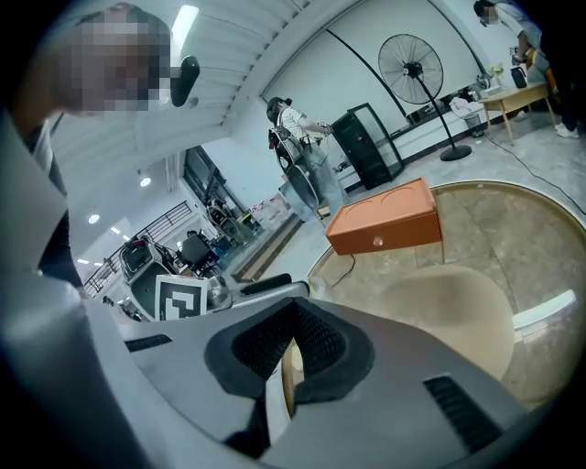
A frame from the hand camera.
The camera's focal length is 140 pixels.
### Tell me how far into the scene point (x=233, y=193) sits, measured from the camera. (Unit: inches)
The camera is 178.9 in from point (x=233, y=193).

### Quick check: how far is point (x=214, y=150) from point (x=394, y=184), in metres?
4.407 m or so.

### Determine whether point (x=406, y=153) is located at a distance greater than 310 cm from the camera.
no

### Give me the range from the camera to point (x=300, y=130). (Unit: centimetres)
Estimated at 111.3 cm.

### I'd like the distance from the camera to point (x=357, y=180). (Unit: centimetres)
It's roughly 219.7 cm from the lens.

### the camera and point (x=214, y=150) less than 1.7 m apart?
no

